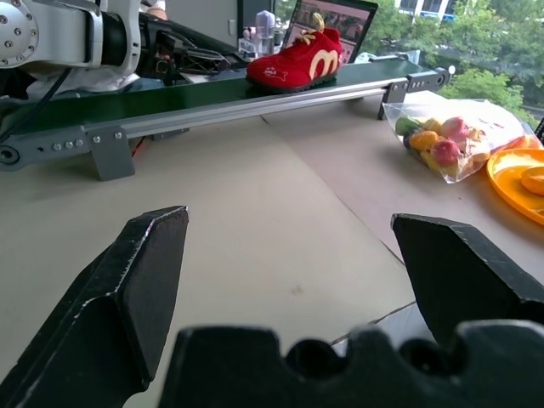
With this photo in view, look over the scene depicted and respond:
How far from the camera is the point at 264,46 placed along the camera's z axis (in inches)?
36.19

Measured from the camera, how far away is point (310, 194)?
1.380ft

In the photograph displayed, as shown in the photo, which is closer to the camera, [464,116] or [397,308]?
[397,308]

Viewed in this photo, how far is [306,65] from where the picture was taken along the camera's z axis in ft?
1.606

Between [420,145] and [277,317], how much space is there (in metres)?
0.310

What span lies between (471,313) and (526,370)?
25 millimetres

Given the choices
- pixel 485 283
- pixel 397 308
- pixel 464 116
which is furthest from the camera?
pixel 464 116

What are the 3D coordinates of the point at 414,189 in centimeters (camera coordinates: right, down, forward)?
(19.1, -1.9, 43.6)

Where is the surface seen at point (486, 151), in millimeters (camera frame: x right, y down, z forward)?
(275, -65, 418)

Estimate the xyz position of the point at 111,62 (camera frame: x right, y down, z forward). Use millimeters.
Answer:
(-173, -156, 365)

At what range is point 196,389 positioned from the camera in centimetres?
4.1

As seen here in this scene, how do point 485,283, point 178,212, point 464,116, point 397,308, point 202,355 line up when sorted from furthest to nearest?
point 464,116, point 397,308, point 178,212, point 485,283, point 202,355

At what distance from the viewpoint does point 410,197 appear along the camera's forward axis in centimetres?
42.0

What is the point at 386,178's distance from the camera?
1.488 ft

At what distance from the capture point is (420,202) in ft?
1.351

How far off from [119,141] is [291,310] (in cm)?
27.2

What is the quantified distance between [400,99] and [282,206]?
36.1 cm

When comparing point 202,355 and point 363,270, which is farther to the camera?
point 363,270

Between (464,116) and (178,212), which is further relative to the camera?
(464,116)

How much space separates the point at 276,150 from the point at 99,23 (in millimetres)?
272

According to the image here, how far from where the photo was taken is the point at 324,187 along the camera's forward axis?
17.09 inches

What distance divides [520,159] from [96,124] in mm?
539

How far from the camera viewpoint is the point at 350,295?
296mm
